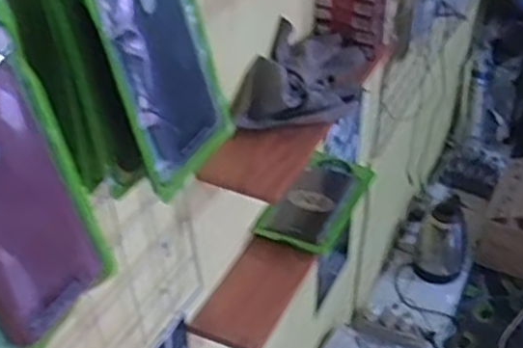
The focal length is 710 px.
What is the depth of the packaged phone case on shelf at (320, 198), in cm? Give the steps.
Edges: (339, 158), (289, 246)
True size ≈ 15.2 cm
Size in pixels = √((339 − 289)² + (246 − 158)²) = 101 px
Distance = focal length × true size / size in pixels = 710 × 15.2 / 101 = 106.9 cm
